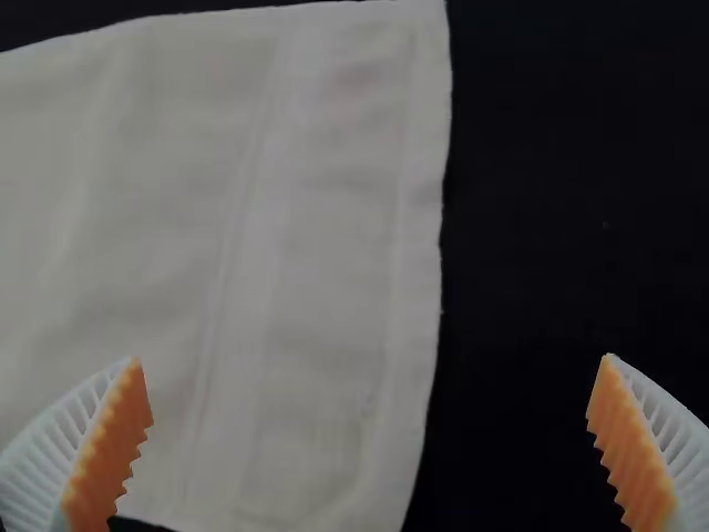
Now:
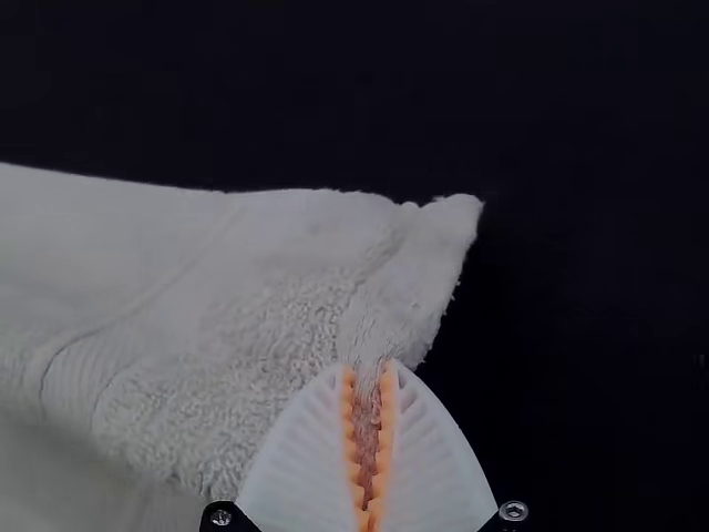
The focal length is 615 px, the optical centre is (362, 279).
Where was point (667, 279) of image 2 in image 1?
[573, 176]
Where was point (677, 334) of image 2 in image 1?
[586, 214]
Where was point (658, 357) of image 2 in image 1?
[573, 231]
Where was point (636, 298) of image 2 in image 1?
[549, 191]
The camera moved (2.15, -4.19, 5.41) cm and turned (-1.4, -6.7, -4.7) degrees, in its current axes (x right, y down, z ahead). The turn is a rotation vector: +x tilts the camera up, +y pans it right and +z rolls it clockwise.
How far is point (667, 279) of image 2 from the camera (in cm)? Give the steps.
Match in image 1: (573, 176)
Lens distortion: too large to triangulate
Estimated depth ≈ 18.1 cm
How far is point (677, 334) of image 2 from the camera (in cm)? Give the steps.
Match in image 1: (586, 214)
Lens distortion: too large to triangulate
Estimated depth ≈ 17.2 cm
